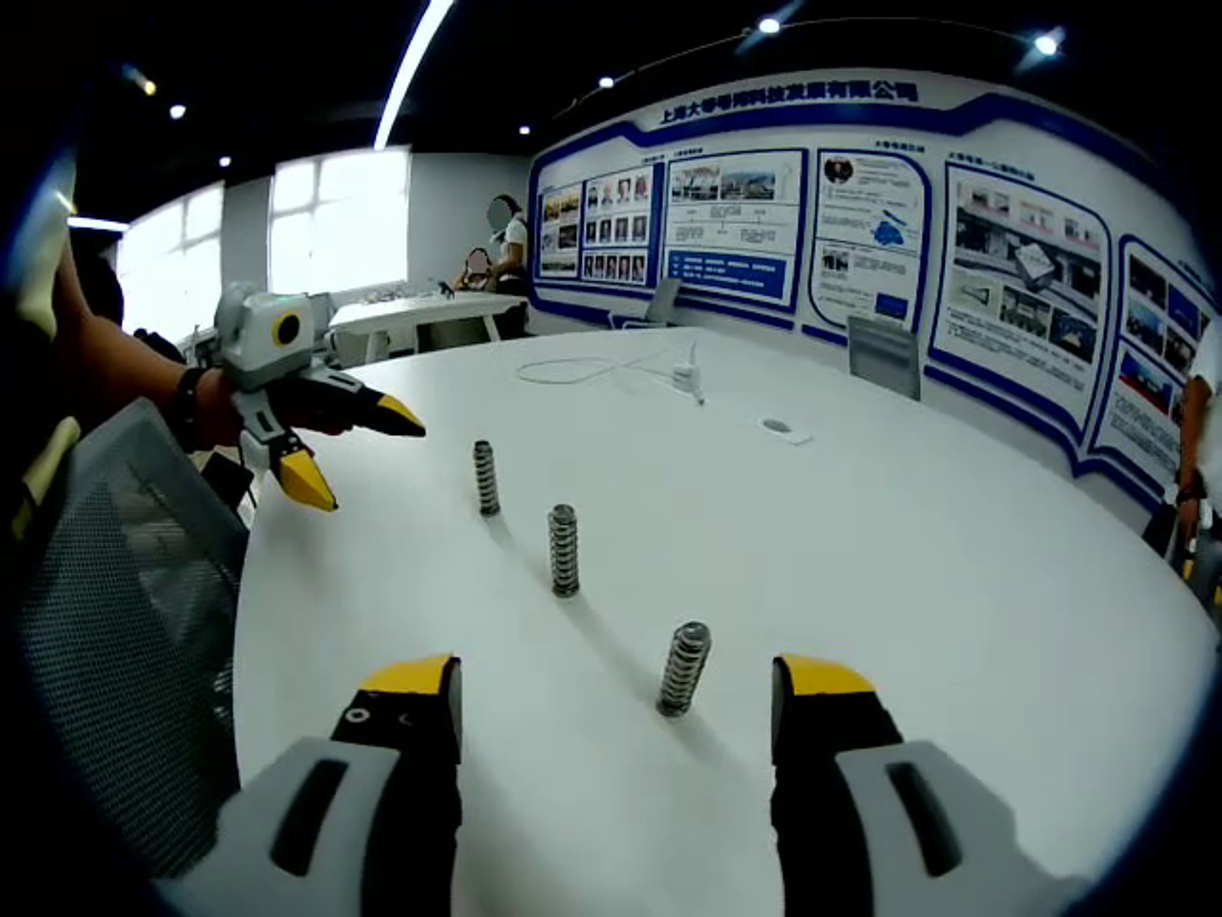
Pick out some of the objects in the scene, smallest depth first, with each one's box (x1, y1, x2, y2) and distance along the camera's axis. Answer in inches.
- metal spring: [657, 621, 712, 716]; 5.5 in
- metal spring: [548, 504, 579, 598]; 8.2 in
- metal spring: [474, 439, 500, 518]; 10.9 in
- white power adapter: [672, 363, 705, 405]; 23.1 in
- gray mesh chair: [848, 317, 920, 401]; 48.5 in
- white table: [328, 290, 523, 363]; 69.0 in
- gray mesh chair: [307, 292, 340, 367]; 90.8 in
- gray mesh chair: [609, 277, 682, 331]; 105.6 in

